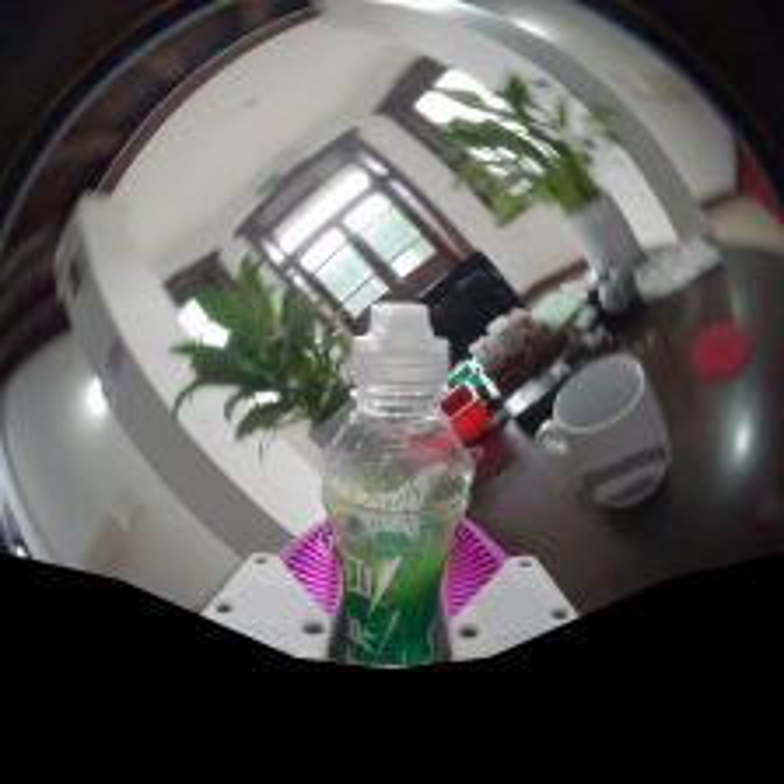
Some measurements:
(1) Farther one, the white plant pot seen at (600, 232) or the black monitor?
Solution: The farther one is the black monitor.
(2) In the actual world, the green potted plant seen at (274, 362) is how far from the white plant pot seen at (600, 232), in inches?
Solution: It's about 26.6 inches.
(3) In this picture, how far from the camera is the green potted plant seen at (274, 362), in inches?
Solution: 18.7 inches or so.
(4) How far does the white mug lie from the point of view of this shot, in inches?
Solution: It's roughly 6.7 inches from the lens.
